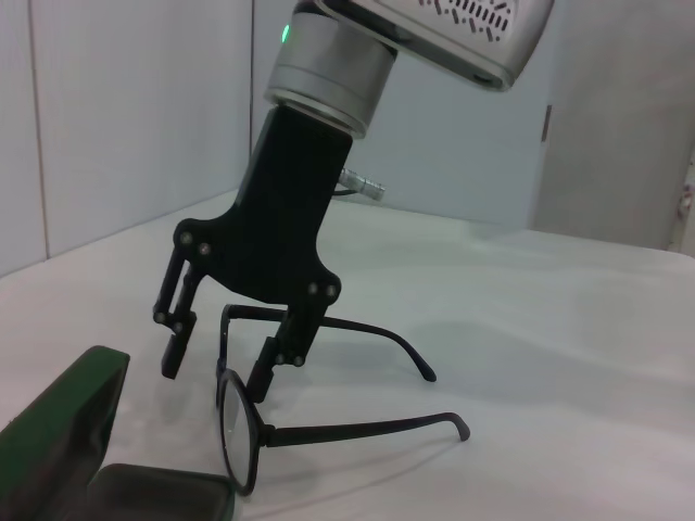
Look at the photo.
Prompt: Need depth of the spot at pixel 32,79 from the camera.
Response: 52.9 centimetres

Prompt: Depth-wise, which is further back, the pale wall seen at 110,109 or the spot at pixel 563,151?
Response: the spot at pixel 563,151

Prompt: Tell me whether the spot at pixel 506,328 is closer to the camera than the spot at pixel 151,467. Yes or no?
Response: no

Prompt: Depth reading at the spot at pixel 109,134?
Response: 63.1 centimetres

Prompt: What distance is the spot at pixel 579,34 from the camera at?
Response: 178.2 centimetres

Prompt: depth from camera for the spot at pixel 305,147
Response: 29.1 centimetres

